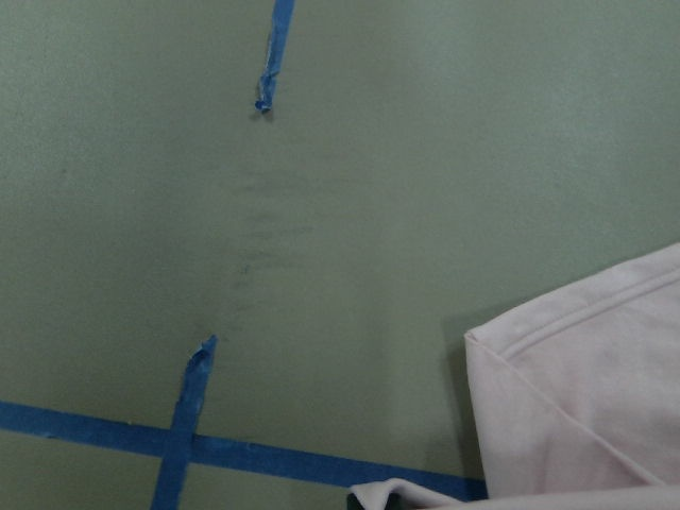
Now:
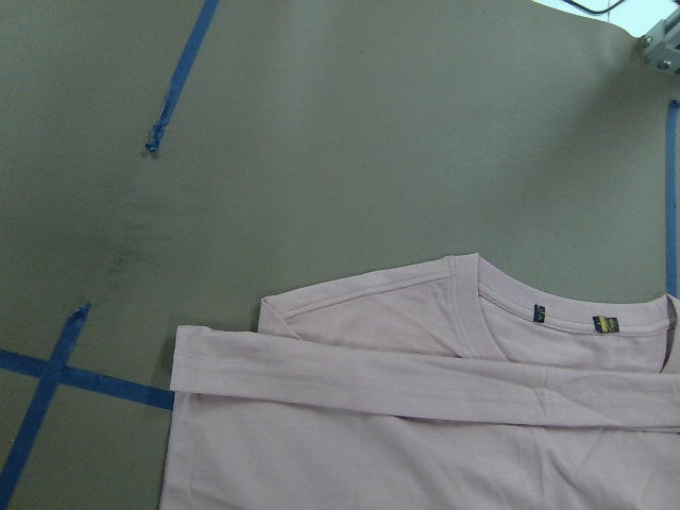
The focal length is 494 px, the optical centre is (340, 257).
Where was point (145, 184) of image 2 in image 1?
[262, 157]
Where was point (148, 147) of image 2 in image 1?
[258, 105]
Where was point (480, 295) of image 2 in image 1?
out of view
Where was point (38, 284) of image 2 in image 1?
[141, 317]
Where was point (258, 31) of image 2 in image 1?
out of view
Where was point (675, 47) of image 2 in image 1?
out of view
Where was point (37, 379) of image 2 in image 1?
[158, 459]
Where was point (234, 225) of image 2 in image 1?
[396, 197]
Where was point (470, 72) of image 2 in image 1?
out of view
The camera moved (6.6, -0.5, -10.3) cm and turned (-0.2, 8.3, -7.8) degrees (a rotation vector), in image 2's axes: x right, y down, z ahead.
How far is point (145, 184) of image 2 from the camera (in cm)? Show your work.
Same point in image 1: (262, 157)
Lens distortion: small
With the camera's turn undone = (262, 157) rotated by (0.2, -8.3, 7.8) degrees = (202, 137)
Disparity in x = 202 - 145 = 57 px
Pixels from centre = 202 - 340 = -138 px
Depth = (focal length × move right - pixels from centre × move ahead) / disparity = (494 × 6.6 - (-138) × (-10.3)) / 57 = (3260.4 - 1421.4) / 57 = 1839 / 57 = 32.3 cm
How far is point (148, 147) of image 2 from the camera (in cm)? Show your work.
Same point in image 1: (258, 105)
Lens distortion: small
With the camera's turn undone = (258, 105) rotated by (0.2, -8.3, 7.8) degrees = (205, 83)
Disparity in y = 83 - 147 = -64 px
Pixels from centre = 83 - 257 = -174 px
Depth = (focal length × move down - pixels from centre × move ahead) / disparity = (494 × (-0.5) - (-174) × (-10.3)) / (-64) = (-247 - 1792.2) / (-64) = -2039.2 / (-64) = 31.9 cm
